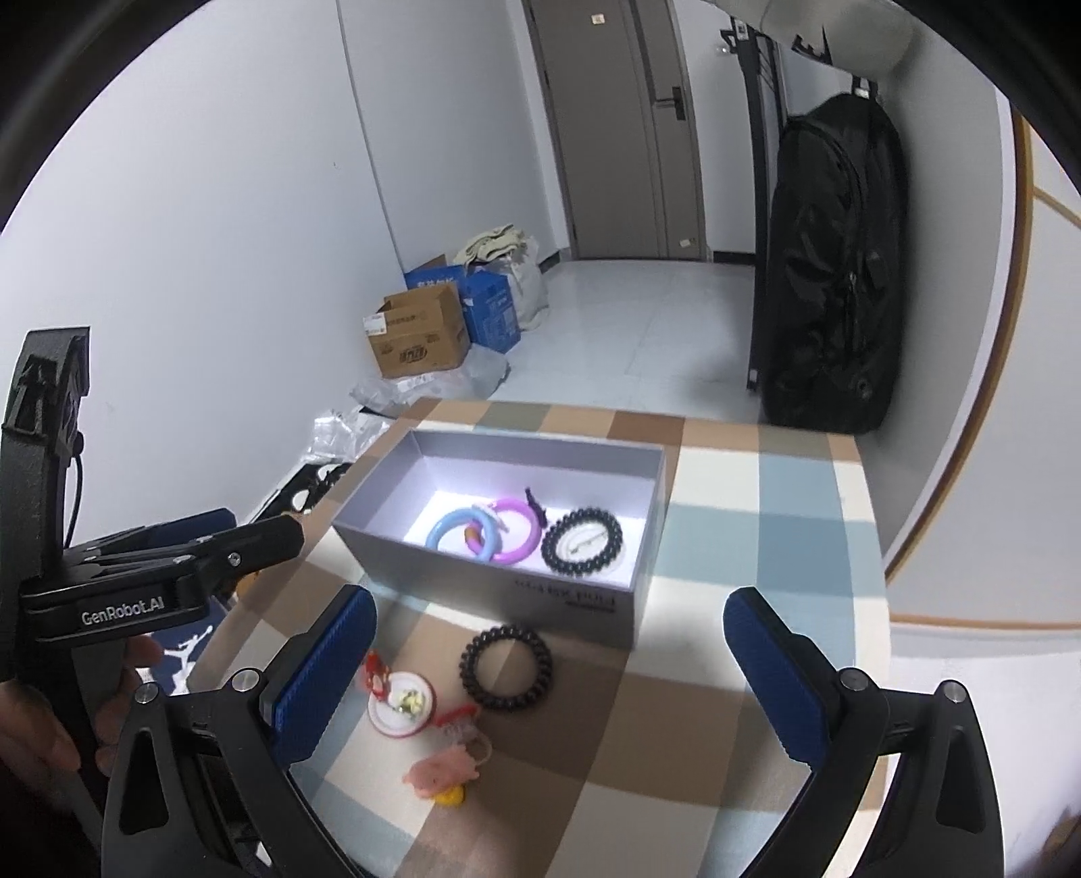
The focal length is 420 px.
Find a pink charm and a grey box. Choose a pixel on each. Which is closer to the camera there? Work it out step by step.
Pink charm: at (452, 766), depth ≈ 15.2 cm
Grey box: at (433, 467), depth ≈ 30.7 cm
Depths: 15.2 < 30.7
Answer: pink charm
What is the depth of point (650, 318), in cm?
155.4
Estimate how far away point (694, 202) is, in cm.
190.5
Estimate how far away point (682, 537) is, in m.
0.254
